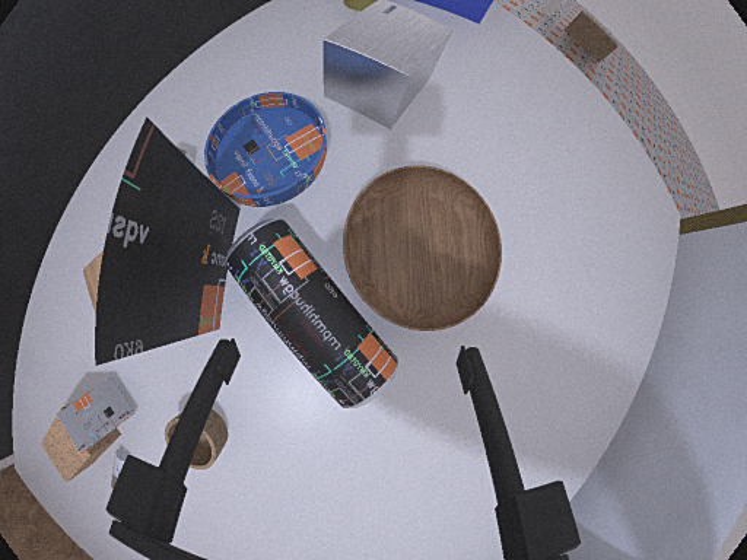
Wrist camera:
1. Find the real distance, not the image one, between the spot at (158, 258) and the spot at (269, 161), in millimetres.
138
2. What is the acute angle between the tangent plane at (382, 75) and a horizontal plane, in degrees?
90
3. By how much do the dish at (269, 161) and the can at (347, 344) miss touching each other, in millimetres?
22
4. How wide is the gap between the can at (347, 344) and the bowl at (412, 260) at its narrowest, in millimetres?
7
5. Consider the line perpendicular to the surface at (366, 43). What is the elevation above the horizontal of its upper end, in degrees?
90
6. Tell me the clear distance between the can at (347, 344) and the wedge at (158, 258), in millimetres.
11
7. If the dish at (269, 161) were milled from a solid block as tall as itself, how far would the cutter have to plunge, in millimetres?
19
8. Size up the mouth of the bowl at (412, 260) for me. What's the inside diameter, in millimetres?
120
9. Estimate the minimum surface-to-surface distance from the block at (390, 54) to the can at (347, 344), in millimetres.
126
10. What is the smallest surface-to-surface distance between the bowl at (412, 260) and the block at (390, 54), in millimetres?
53
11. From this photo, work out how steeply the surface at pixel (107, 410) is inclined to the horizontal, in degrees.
52
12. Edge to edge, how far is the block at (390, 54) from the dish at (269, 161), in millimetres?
26
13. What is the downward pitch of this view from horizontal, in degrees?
82
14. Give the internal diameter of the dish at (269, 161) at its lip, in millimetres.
98
